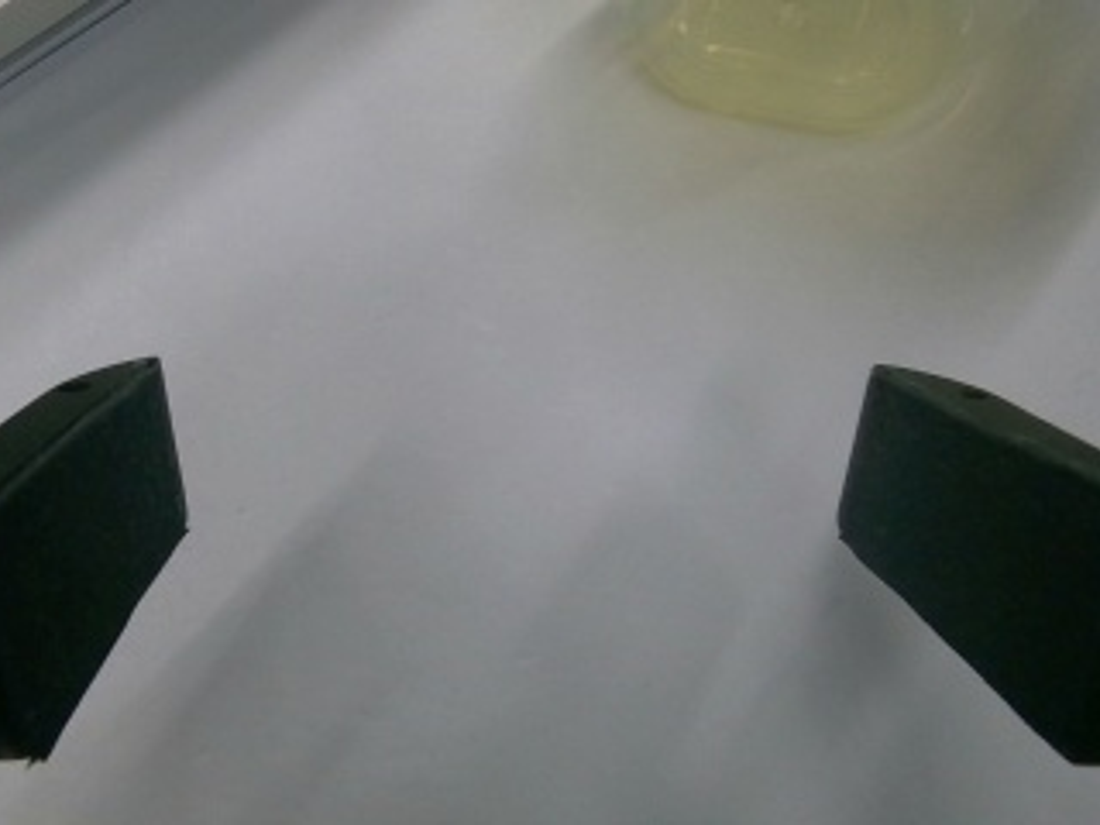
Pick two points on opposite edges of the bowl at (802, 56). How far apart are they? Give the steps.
Physical size ~ 6.7 cm
Opposite edges: (641, 67), (957, 67)
Size in the image = 957 - 641 = 316 px
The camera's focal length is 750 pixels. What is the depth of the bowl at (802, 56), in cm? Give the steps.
Distance from the camera = focal length * physical size / size in the image = 750 * 6.7 / 316 = 15.9 cm
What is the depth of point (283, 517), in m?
0.12
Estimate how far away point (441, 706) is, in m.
0.11
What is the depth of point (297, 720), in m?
0.11
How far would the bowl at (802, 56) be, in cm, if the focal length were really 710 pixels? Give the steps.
Distance from the camera = focal length * physical size / size in the image = 710 * 6.7 / 316 = 15.1 cm
